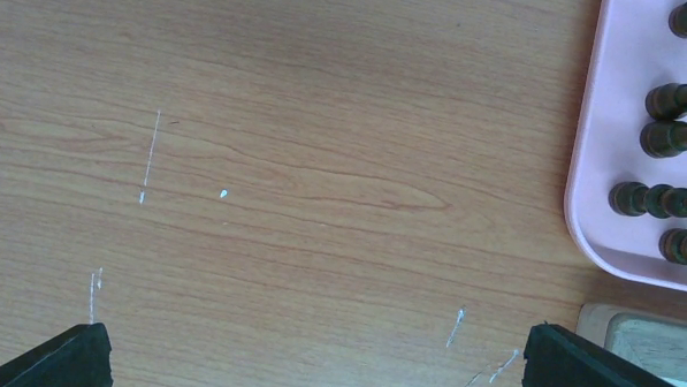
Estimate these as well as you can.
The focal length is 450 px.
Operator: Is the pink tray at pixel (639, 57) at a distance of less than 30 centimetres from the tips of the gripper fingers?
Robot: Yes.
